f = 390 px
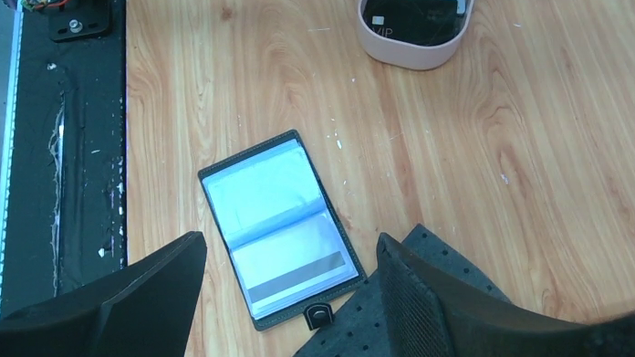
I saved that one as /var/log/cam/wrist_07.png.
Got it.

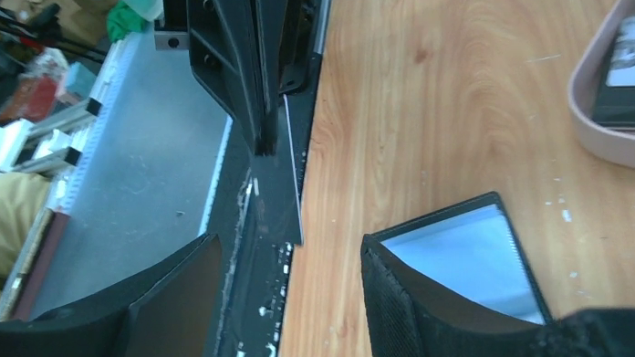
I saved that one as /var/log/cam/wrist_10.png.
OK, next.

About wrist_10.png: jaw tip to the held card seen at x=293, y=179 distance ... 4.7 cm.
